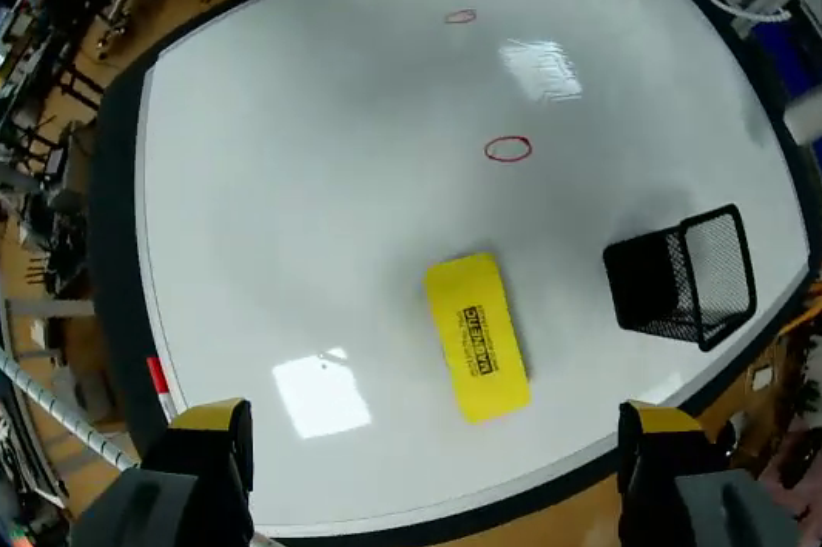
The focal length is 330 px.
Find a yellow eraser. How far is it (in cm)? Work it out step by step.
Position in the image: (466, 296)
Edge pixels: (442, 347), (512, 328)
Apparent span = sqrt((512 - 442)**2 + (347 - 328)**2) = 73 px
True span ~ 4.7 cm
Distance = focal length * true span / apparent span = 330 * 4.7 / 73 = 21.2 cm
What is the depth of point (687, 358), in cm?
23.6
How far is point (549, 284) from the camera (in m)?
0.236
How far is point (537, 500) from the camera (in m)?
0.223
